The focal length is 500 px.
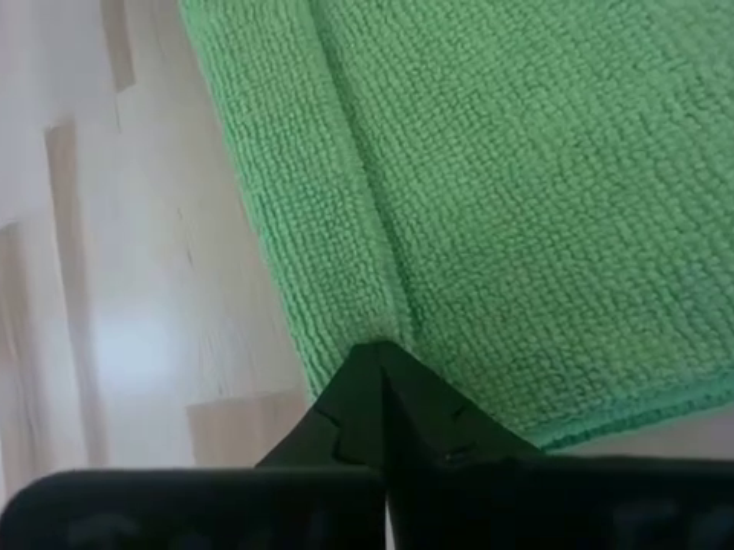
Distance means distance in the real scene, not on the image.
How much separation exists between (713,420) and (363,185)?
8.0 centimetres

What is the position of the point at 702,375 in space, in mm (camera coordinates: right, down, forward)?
(58, 18, 92)

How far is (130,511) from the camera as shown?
0.033 metres

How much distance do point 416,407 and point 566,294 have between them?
0.042 metres

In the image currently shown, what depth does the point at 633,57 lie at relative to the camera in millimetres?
98

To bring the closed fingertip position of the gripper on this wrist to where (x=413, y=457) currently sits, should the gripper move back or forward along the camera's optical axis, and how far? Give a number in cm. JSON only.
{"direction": "back", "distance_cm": 3.6}

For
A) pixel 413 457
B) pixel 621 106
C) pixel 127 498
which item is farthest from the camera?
pixel 621 106

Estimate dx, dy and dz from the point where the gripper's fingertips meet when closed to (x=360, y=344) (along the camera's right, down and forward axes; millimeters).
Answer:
(-2, -4, -6)

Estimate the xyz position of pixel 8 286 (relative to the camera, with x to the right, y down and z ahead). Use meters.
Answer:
(-0.115, 0.004, 0.148)

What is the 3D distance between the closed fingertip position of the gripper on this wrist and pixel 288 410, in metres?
0.025

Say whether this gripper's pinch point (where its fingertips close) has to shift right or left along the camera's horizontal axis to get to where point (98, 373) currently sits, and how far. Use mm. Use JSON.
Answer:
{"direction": "left", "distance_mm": 77}

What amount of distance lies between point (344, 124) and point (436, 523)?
3.23 inches

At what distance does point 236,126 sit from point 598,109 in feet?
0.254

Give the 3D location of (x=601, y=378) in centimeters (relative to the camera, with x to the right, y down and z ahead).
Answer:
(4.3, 1.9, 9.6)

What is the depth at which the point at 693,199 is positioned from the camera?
9.4 centimetres

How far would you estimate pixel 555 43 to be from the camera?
0.102m

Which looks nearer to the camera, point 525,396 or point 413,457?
point 413,457

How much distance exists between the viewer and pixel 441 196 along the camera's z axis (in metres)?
0.107

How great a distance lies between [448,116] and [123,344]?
0.341 feet

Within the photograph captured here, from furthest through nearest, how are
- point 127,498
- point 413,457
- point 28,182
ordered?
point 28,182, point 413,457, point 127,498

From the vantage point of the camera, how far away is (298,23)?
0.374ft

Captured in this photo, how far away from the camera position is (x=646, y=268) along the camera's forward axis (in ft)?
0.311

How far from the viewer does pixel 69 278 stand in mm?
140

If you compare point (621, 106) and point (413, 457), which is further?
point (621, 106)

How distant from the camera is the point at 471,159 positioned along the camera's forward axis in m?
0.106

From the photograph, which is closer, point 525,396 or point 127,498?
point 127,498

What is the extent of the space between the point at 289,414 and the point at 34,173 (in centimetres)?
11.3
